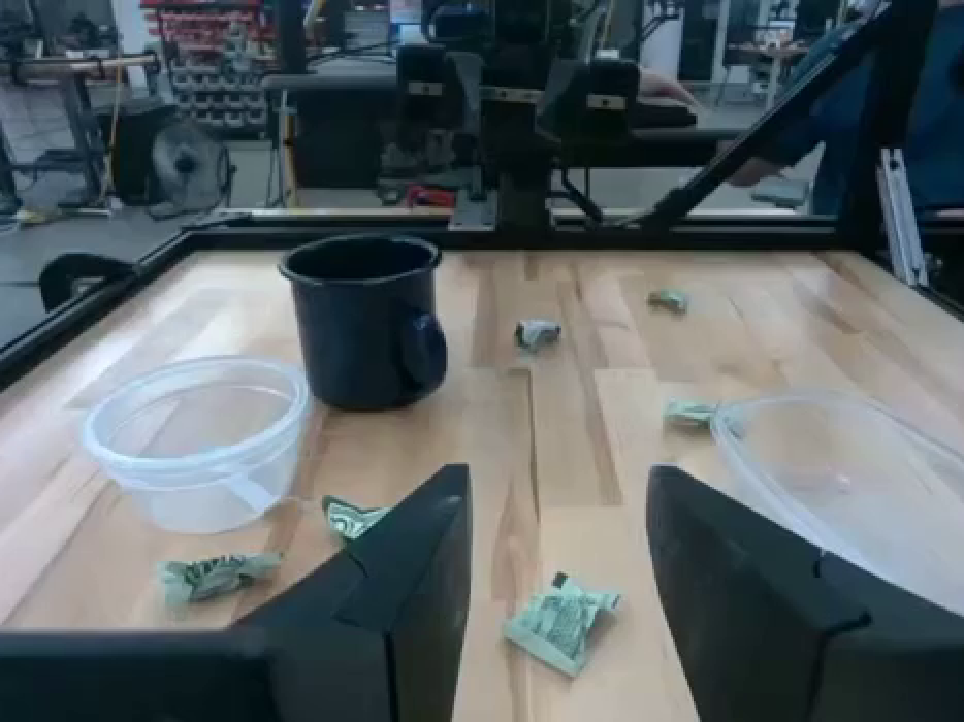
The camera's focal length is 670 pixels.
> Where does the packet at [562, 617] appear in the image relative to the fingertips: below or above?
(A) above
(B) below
B
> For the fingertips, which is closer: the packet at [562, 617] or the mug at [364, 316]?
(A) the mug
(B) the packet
B
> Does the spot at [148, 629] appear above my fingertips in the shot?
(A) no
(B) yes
A
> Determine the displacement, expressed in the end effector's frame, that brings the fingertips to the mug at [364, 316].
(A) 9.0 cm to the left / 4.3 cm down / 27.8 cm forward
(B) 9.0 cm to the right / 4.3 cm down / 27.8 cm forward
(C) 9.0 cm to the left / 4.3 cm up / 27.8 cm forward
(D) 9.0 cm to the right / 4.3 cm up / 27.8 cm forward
A
